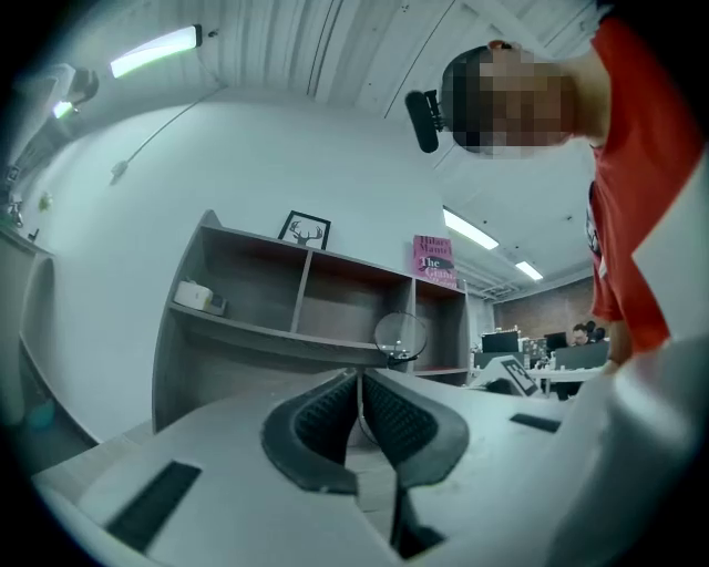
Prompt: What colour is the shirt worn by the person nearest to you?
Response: Red and white

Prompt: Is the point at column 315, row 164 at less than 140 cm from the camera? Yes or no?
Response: Yes.

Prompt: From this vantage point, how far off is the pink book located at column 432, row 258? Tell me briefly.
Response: It's roughly 62.7 cm from the lens.

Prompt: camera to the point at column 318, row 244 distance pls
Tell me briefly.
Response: Close to 52.0 cm.

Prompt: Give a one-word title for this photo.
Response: Shelving

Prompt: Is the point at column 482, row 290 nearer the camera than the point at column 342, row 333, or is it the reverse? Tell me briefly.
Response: Looks like the point at column 342, row 333.

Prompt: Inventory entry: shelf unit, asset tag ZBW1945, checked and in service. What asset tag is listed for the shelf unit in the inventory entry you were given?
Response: The asset tag listed for the shelf unit is ZBW1945.

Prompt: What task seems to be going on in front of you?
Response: A person seems to be using the gripper to handle or arrange items around a shelf unit.

